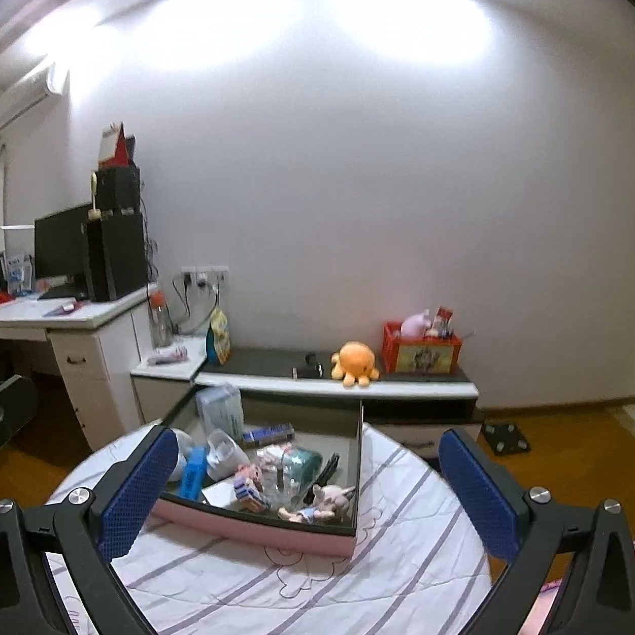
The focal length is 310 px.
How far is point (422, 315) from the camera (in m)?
1.277
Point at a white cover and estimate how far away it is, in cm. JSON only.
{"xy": [414, 578], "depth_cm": 24.0}
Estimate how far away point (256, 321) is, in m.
1.493
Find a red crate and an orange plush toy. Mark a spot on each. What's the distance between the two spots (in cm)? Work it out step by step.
Red crate: at (429, 354), depth: about 126.2 cm
Orange plush toy: at (356, 358), depth: about 121.0 cm
Offset in the image plane: about 33.0 cm
Depth offset = 126.2 - 121.0 = 5.2 cm
Total distance = sqrt(offset in the image plane^2 + depth offset^2) = sqrt(33.0^2 + 5.2^2) = 33.4 cm
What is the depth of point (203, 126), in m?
1.149
